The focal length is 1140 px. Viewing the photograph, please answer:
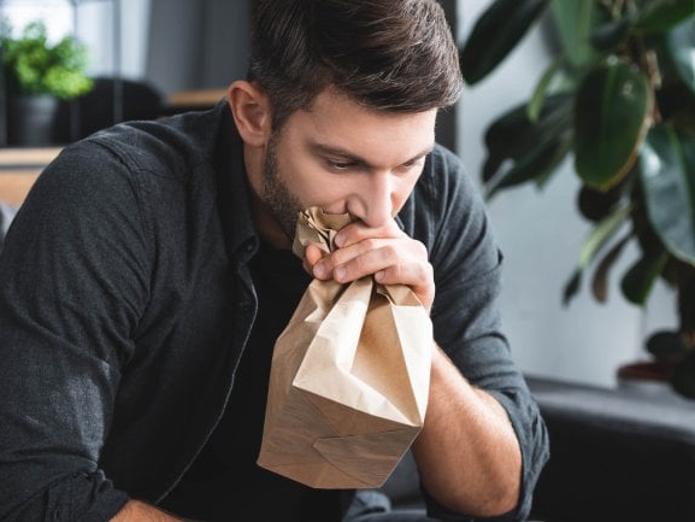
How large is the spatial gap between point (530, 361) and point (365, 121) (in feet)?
5.05

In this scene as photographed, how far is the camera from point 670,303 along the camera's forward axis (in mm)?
2852

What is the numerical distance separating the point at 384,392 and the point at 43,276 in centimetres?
34

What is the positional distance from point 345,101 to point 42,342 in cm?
36

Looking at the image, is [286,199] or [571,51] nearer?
[286,199]

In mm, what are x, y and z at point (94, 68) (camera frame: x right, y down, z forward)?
(-875, -666, 3914)

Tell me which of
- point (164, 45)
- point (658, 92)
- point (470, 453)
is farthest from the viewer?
point (164, 45)

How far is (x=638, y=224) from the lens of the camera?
2.15 meters

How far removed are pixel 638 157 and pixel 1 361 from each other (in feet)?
4.06

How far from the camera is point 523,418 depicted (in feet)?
4.27

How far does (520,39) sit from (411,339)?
110 cm

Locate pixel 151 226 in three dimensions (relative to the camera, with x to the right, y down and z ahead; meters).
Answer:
(-0.19, -0.03, 1.12)

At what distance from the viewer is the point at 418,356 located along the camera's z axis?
3.26 feet

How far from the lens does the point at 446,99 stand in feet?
3.65

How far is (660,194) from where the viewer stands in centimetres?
185

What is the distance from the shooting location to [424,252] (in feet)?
3.61

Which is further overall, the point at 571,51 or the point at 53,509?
the point at 571,51

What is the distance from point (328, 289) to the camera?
3.45 ft

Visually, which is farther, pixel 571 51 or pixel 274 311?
pixel 571 51

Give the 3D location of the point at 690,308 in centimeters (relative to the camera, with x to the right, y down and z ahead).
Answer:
(65, 9, 217)

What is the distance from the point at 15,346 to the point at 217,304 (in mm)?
220

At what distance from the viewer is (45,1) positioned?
2234 mm

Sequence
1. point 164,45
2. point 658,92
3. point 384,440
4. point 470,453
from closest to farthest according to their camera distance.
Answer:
point 384,440 → point 470,453 → point 658,92 → point 164,45
